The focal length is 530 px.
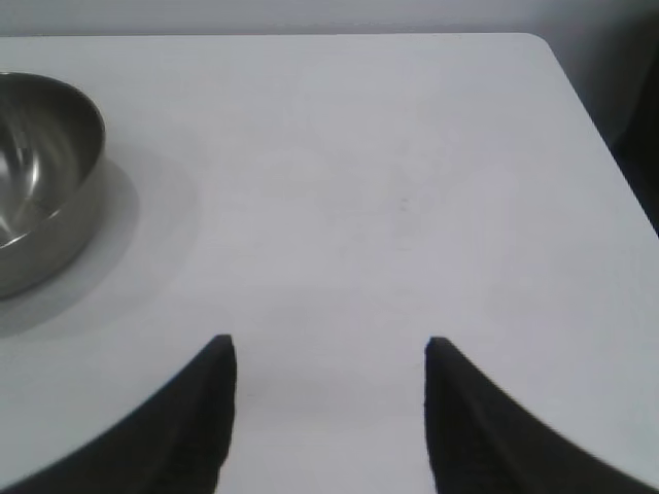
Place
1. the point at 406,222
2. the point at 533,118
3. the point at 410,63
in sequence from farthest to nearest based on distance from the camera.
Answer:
1. the point at 410,63
2. the point at 533,118
3. the point at 406,222

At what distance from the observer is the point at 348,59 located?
24.35 inches

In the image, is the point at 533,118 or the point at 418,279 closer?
the point at 418,279

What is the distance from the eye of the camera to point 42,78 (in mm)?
442

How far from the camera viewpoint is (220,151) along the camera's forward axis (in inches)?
20.02

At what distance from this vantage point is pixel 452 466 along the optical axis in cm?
10.1

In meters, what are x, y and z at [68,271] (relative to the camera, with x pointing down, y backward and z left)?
(0.027, -0.409, 0.203)

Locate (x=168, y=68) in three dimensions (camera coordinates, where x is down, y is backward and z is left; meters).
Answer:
(-0.192, -0.609, 0.188)

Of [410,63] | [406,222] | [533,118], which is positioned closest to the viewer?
[406,222]

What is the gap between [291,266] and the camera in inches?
16.24

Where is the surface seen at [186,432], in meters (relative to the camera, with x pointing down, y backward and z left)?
(0.031, -0.083, 0.023)

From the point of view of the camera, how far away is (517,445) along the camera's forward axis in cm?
7.9

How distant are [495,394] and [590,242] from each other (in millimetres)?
377

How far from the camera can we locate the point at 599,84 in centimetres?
75.4

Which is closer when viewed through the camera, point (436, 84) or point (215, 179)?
point (215, 179)

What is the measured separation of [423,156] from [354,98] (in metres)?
0.12

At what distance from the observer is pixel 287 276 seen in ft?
1.33

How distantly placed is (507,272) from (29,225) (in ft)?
1.26

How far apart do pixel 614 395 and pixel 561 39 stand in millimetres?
526

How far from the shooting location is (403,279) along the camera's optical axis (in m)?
0.40

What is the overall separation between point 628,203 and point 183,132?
0.41 m

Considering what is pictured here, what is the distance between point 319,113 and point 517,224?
231 mm

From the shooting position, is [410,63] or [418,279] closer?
[418,279]
